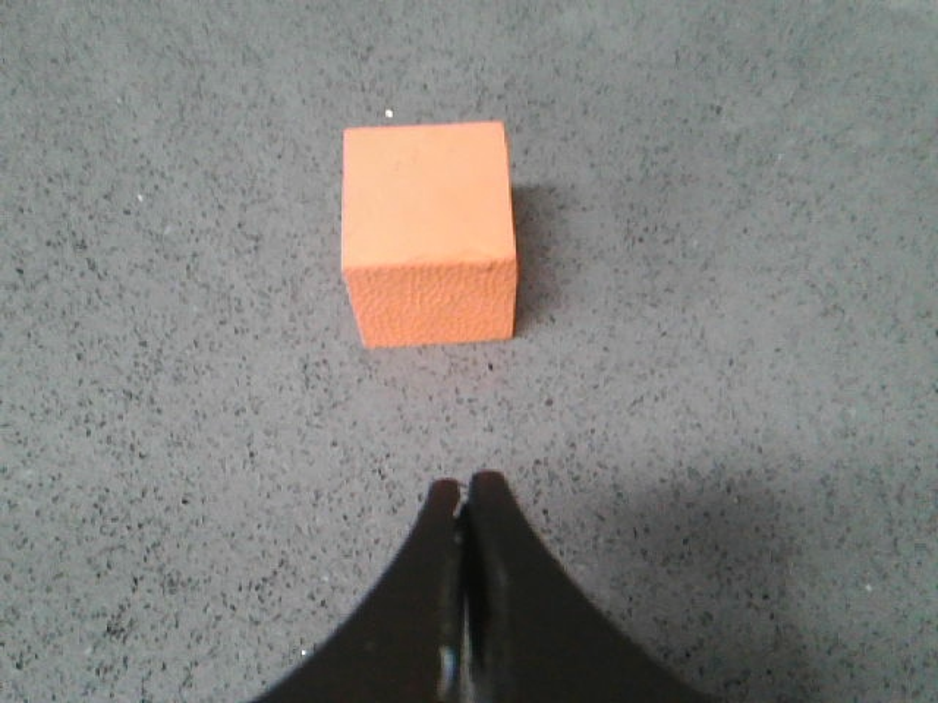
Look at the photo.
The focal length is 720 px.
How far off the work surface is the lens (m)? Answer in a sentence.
The camera is at 0.254 meters.

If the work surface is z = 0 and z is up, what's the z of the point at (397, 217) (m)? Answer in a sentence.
Its height is 0.058 meters.

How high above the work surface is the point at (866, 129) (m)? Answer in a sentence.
Its height is 0.000 meters.

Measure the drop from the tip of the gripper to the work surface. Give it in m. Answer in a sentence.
The drop is 0.136 meters.

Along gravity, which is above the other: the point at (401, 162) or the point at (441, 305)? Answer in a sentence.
It's the point at (401, 162).

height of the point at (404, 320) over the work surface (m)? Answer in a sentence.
It's 0.021 meters up.

